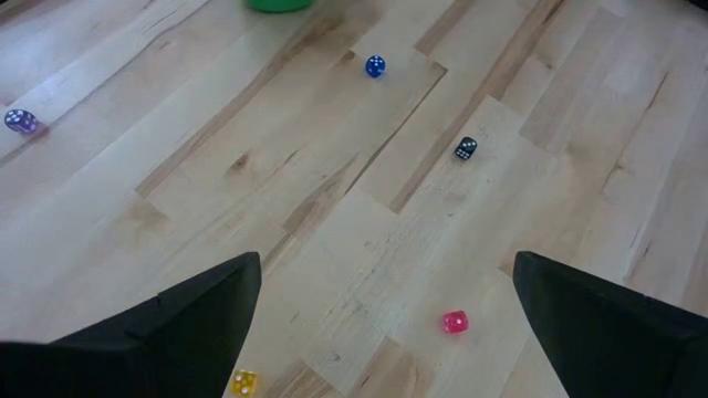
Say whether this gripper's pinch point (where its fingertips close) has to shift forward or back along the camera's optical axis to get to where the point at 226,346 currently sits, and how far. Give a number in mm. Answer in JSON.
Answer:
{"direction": "back", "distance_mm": 25}

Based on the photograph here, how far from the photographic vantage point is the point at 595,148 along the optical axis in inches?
12.99

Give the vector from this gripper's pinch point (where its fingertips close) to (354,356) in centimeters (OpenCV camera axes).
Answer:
(-1.2, 8.7, 13.7)

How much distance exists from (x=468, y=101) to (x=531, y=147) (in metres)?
0.071

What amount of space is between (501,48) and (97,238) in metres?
0.397

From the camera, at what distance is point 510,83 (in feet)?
1.140

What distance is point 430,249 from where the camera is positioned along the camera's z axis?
11.01 inches

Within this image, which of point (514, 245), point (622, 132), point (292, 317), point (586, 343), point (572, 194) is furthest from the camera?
point (622, 132)

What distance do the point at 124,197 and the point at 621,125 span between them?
17.48 inches

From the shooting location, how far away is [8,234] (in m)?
0.253

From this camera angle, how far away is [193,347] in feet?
0.233

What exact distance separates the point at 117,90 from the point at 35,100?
6.2cm

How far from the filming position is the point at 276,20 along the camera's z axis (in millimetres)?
349

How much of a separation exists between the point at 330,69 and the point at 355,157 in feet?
0.311

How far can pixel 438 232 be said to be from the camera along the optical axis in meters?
0.285

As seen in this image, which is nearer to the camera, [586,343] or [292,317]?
[586,343]

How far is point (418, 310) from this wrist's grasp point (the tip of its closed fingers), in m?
0.168

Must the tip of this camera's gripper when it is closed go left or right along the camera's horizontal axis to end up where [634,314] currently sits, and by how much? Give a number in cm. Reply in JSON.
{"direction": "right", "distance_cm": 4.2}

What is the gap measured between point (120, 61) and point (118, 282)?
0.649 feet

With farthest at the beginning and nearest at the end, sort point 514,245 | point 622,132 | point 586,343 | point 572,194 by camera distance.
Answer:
point 622,132, point 572,194, point 514,245, point 586,343

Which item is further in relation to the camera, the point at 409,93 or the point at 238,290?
the point at 409,93

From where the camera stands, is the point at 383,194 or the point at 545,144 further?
the point at 545,144

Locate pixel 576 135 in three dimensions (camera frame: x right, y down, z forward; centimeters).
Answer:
(20.6, -6.3, 33.3)

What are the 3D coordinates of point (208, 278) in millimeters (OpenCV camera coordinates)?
(-35, 18, 84)

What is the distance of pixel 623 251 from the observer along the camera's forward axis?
0.295 meters

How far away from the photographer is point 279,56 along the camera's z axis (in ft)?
1.092

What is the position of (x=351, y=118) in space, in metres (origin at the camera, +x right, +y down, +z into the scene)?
(-0.005, -0.073, 0.316)
